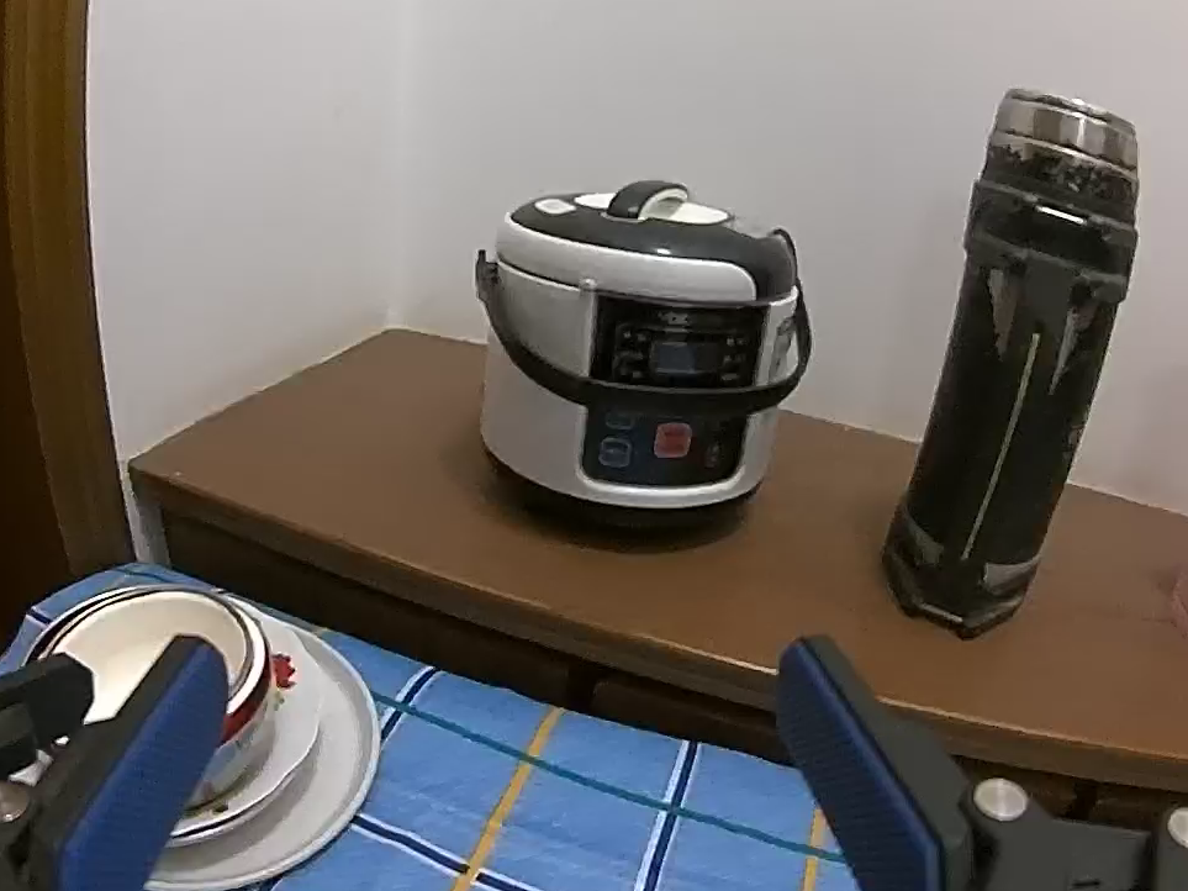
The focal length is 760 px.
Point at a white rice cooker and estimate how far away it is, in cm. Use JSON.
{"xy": [645, 316], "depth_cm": 42.1}
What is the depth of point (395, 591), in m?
0.473
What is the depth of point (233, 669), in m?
0.316
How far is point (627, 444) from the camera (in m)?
0.452
